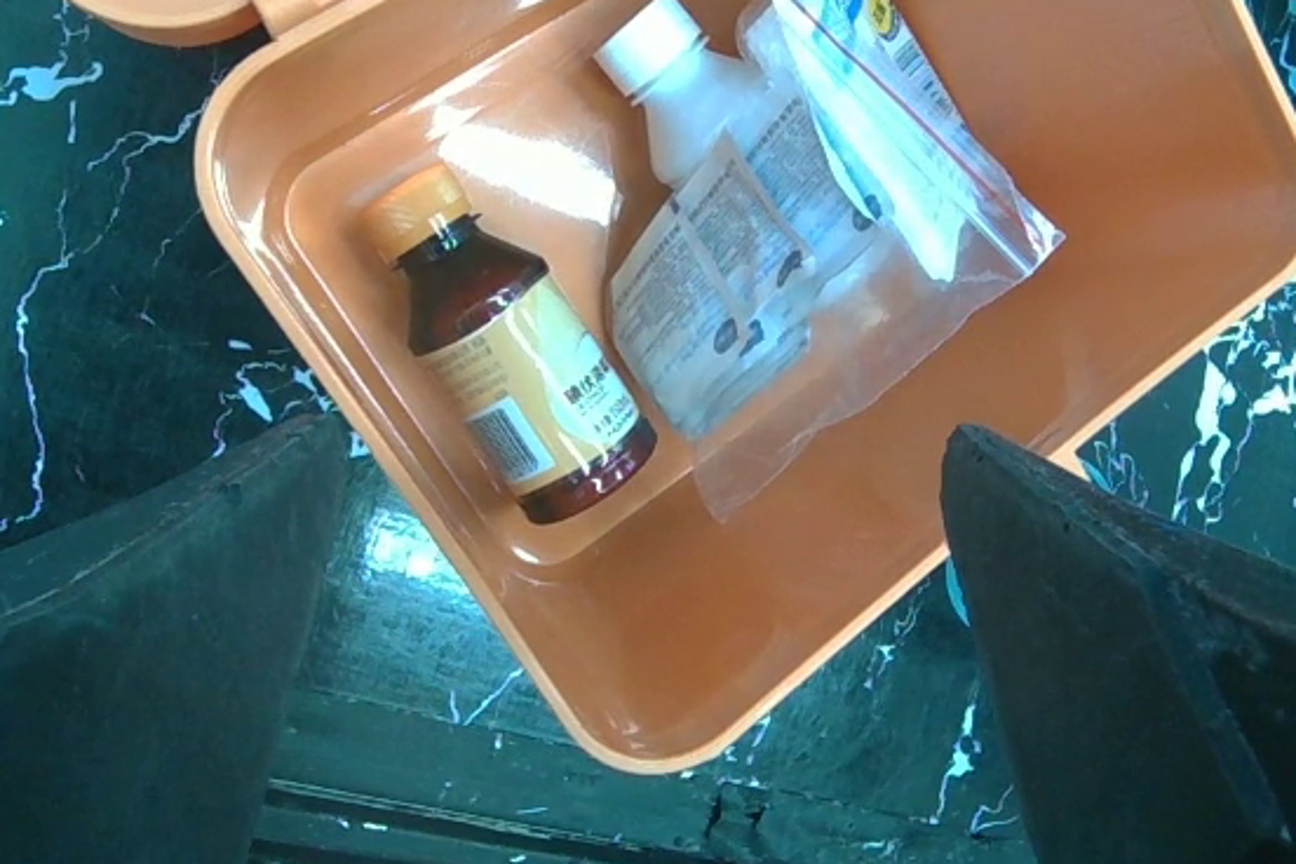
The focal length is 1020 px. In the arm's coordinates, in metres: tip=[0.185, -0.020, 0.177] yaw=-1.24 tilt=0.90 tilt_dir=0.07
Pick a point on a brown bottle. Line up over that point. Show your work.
Brown bottle: at (501, 341)
Spot straight below the gripper: (502, 382)
Offset right in the picture ≈ 0.000 m
Offset up in the picture ≈ 0.010 m
Picture right, in the arm's axes = (cos(yaw), sin(yaw)) = (cos(-1.24), sin(-1.24)) = (0.325, -0.946)
Picture up, in the arm's axes = (-sin(yaw), cos(yaw)) = (0.946, 0.325)
Move = offset right × picture right + offset up × picture up = 0.000 × (0.325, -0.946) + 0.010 × (0.946, 0.325) = (0.009, 0.003) m
New position = tip + move = (0.185, -0.020) + (0.009, 0.003) = (0.194, -0.017) m
Distance to move = √(0.009² + 0.003²) = 0.009 m
Lined up before the move (within 0.02 m)? 0.009 < 0.02, so yes
